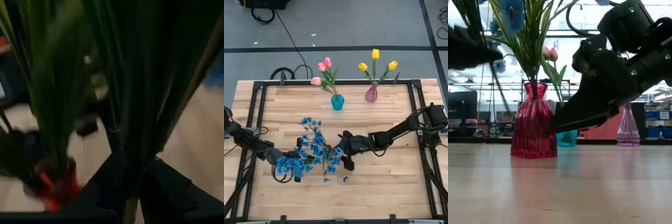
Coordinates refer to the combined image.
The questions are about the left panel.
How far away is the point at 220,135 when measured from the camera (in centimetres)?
29.4

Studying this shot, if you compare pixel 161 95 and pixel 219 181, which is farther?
pixel 219 181

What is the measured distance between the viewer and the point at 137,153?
8.0 centimetres

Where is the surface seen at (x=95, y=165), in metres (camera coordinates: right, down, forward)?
(-0.022, 0.072, 0.331)

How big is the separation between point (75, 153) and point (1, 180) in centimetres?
12.6

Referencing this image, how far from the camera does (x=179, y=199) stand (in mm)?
64

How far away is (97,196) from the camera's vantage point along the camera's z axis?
6.4cm

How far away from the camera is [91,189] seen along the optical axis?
68mm

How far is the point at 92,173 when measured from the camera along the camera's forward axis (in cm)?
32.0

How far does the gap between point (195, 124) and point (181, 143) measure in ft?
0.129

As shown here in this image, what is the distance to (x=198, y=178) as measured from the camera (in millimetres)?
255

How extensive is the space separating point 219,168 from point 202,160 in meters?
0.022

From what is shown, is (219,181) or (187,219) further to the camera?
(219,181)

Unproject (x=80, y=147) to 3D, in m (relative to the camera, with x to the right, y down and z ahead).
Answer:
(-0.048, 0.055, 0.382)

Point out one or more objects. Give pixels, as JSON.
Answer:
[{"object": "blue flower stem", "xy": [134, 125]}]

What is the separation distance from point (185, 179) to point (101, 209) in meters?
0.032

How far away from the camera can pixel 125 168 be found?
8.4 centimetres
